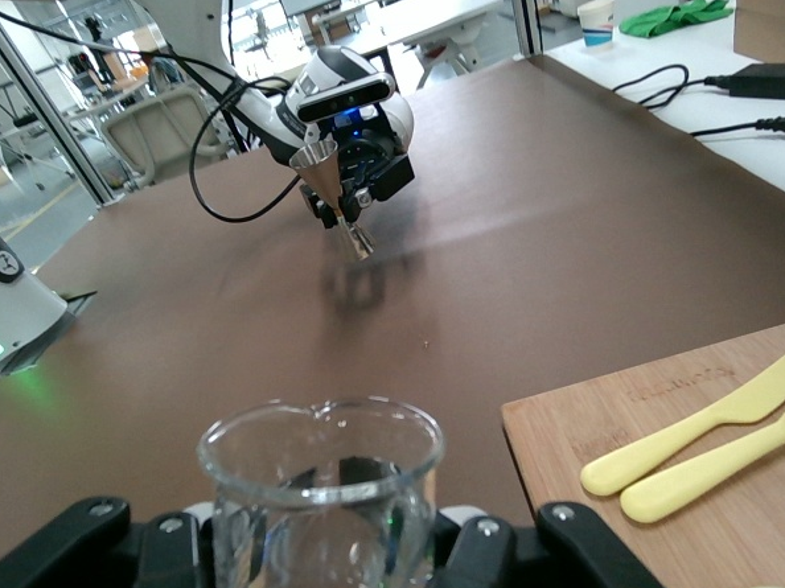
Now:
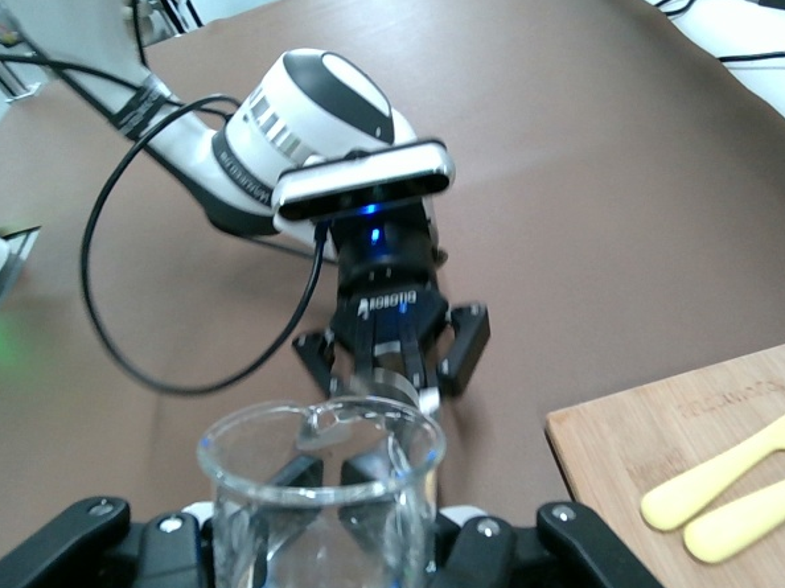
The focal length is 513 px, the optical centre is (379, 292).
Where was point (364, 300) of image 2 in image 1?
moved
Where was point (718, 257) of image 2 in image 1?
[682, 278]
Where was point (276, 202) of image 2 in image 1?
moved
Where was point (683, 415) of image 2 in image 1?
[632, 400]
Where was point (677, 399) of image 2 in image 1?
[627, 387]
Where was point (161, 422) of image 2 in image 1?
[158, 432]
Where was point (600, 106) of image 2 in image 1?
[584, 175]
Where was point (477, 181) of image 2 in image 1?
[467, 234]
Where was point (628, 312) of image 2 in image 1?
[593, 326]
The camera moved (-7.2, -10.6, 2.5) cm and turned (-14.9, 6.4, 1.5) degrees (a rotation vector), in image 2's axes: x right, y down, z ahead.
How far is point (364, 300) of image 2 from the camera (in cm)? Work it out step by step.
Match in image 1: it moved, so can't triangulate
Depth by eye ≈ 31.6 cm
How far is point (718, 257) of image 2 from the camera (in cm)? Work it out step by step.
Match in image 1: (682, 278)
Lens distortion: small
Without the rotation = (682, 278) rotated by (14.9, -6.4, -1.5) degrees = (618, 138)
Parallax in y = 138 - 257 = -119 px
Pixels from centre = 138 - 292 = -154 px
Depth = (focal length * move down - pixels from centre * move ahead) / parallax = (513 * (-10.6) - (-154) * 2.5) / (-119) = (-5437.8 - (-385)) / (-119) = -5052.8 / (-119) = 42.5 cm
